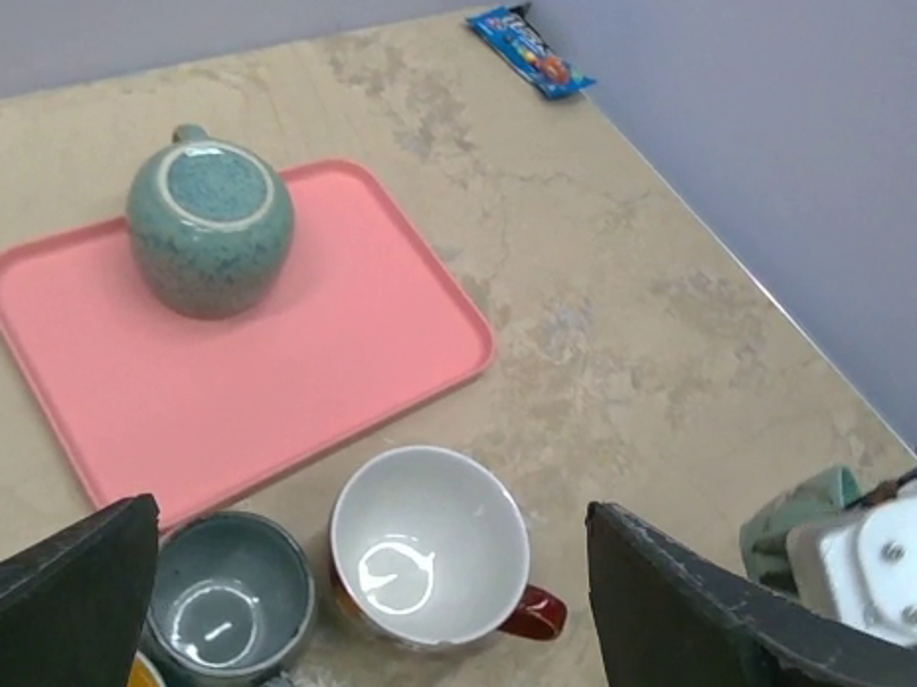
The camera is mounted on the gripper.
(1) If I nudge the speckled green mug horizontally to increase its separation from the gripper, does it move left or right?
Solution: Left.
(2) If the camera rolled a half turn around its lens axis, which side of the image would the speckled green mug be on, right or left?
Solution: Right.
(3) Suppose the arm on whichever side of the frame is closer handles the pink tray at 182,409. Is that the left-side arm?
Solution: Yes.
